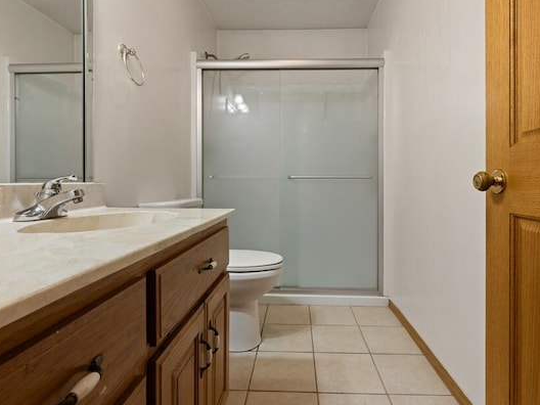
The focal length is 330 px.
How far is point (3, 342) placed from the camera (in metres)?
0.29

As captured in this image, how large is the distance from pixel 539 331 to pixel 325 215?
5.83 ft

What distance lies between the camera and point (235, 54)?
3.02m

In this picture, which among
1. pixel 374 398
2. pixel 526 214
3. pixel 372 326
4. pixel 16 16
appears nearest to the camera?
pixel 526 214

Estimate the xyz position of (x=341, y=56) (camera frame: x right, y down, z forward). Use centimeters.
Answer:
(65, -133, 291)

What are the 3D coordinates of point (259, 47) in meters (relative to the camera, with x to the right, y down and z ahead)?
(-0.09, -1.43, 2.99)

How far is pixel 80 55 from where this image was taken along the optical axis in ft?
3.94

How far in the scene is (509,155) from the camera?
2.39 feet

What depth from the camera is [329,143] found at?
2.37m

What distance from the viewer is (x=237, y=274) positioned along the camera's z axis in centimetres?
158

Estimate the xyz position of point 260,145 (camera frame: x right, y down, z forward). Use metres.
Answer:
(-0.07, -0.42, 2.43)

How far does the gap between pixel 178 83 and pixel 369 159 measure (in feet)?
4.57

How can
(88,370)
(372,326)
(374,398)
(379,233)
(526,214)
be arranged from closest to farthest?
1. (88,370)
2. (526,214)
3. (374,398)
4. (372,326)
5. (379,233)

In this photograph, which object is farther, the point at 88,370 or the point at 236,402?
the point at 236,402

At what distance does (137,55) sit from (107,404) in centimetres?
151

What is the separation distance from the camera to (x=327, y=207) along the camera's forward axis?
240cm

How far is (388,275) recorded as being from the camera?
2228 millimetres

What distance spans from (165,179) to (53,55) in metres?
0.87

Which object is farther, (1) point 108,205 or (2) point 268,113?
(2) point 268,113

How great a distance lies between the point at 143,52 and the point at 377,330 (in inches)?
76.2

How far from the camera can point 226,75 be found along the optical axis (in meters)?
2.45

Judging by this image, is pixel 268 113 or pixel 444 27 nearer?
pixel 444 27

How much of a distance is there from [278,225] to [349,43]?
1801mm
